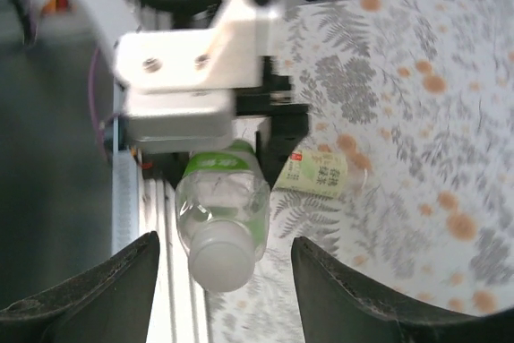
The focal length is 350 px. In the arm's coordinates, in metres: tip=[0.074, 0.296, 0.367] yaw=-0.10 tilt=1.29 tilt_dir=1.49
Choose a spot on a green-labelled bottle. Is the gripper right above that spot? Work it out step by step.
Green-labelled bottle: at (219, 217)
Where the gripper would land: (227, 254)
Gap right in the image ~ -0.004 m
Gap up in the image ~ 0.024 m
Image right, in the arm's axes = (cos(yaw), sin(yaw)) = (cos(-0.10), sin(-0.10)) = (0.995, -0.100)
Image up, in the arm's axes = (-sin(yaw), cos(yaw)) = (0.100, 0.995)
Move = gap right * image right + gap up * image up = -0.004 * (0.995, -0.100) + 0.024 * (0.100, 0.995) = (-0.002, 0.024) m
Goal = tip + move = (0.074, 0.296) + (-0.002, 0.024) = (0.072, 0.320) m
Distance to move = sqrt((-0.002)**2 + 0.024**2) = 0.024 m
Lined up (within 0.02 m)? 0.024 >= 0.02, so no
